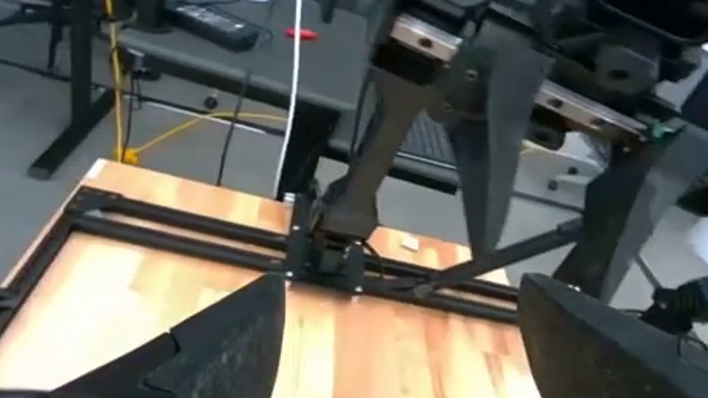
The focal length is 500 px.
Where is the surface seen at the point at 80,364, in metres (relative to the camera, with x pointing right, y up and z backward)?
(-0.304, -0.185, -0.547)

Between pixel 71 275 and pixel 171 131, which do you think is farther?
pixel 171 131

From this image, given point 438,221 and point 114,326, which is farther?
point 438,221

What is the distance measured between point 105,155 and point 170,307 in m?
1.747

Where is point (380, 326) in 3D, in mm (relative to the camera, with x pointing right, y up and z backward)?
(38, -187, -732)

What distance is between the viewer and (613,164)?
233 mm

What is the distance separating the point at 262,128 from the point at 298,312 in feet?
6.797

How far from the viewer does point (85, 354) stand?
55.8cm

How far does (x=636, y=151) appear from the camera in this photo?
218 millimetres

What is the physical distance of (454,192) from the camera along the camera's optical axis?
1057 millimetres

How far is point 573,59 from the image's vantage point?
0.682 ft

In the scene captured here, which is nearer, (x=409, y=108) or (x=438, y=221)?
(x=409, y=108)

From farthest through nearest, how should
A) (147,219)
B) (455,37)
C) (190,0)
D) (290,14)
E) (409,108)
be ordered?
(290,14) → (190,0) → (147,219) → (409,108) → (455,37)

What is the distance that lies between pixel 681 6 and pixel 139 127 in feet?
8.047

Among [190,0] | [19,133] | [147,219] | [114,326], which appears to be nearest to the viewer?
[114,326]

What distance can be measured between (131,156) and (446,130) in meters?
2.171

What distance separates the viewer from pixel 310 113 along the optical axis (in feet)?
3.115

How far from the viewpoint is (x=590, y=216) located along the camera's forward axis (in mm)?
224

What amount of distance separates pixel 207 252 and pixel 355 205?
0.779 feet

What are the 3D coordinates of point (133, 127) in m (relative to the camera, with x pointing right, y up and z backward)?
(-1.036, 0.336, -2.328)

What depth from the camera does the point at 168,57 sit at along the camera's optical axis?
0.905 m

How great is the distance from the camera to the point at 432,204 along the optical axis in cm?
251.5

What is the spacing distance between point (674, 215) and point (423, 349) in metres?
3.206
